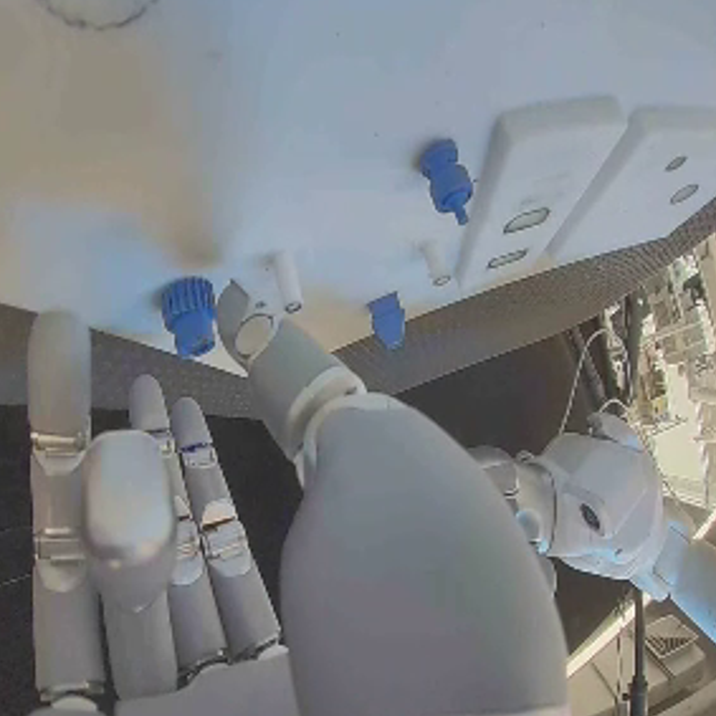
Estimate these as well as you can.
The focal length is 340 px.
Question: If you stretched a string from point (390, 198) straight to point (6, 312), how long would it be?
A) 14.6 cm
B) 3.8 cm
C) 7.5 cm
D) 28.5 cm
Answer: A

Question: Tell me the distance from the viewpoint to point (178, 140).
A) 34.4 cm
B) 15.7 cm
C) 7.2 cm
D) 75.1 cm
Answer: C

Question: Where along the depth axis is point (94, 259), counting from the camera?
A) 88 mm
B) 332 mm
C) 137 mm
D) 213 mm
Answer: A

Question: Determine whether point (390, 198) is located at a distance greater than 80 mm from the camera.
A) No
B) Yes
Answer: B

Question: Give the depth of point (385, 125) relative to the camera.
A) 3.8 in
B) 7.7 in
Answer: A

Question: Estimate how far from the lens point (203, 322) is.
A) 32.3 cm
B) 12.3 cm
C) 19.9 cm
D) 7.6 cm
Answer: B

